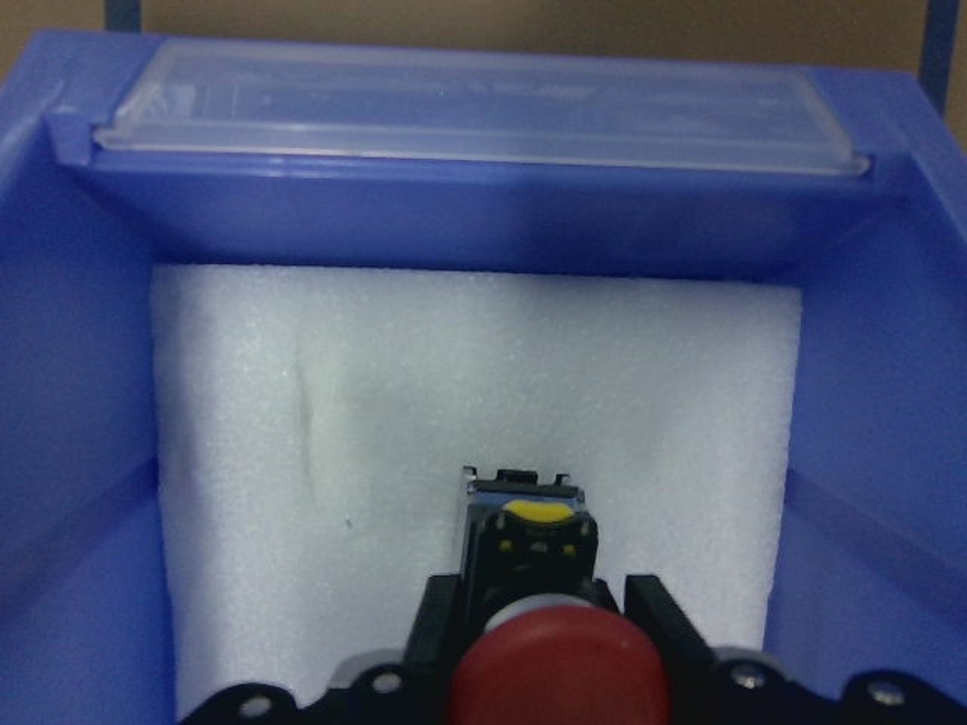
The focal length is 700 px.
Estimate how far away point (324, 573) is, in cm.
19.2
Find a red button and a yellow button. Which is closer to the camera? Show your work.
Red button: pixel (562, 665), depth ≈ 11.2 cm
Yellow button: pixel (535, 512), depth ≈ 15.6 cm
Comparison: 11.2 < 15.6
Closer to the camera: red button
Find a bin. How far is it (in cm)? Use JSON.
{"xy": [153, 150], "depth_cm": 13.9}
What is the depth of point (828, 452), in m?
0.177
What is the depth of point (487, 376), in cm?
18.7
